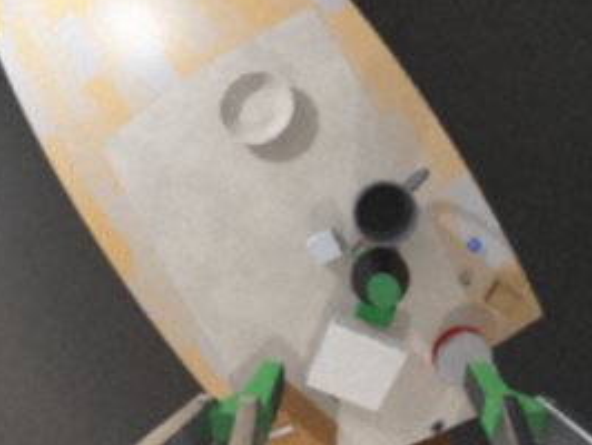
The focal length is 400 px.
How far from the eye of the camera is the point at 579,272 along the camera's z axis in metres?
1.13

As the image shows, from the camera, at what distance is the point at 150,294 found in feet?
1.89

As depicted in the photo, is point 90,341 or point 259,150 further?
point 90,341

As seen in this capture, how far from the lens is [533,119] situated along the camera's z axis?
111.2 centimetres

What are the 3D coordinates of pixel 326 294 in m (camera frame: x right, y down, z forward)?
(0.041, 0.098, 0.537)

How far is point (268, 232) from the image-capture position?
540 millimetres

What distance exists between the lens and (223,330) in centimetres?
56.5

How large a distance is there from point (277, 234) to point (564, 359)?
126.1 cm

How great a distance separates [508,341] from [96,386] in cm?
124.1

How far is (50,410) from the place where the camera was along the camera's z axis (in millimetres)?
486

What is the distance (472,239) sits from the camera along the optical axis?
1.642 ft

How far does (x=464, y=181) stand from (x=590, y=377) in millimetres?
1272

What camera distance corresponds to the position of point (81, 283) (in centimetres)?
73.3

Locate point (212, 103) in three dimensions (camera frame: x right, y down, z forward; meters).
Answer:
(-0.115, -0.165, 0.533)

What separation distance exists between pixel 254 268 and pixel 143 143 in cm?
24.5
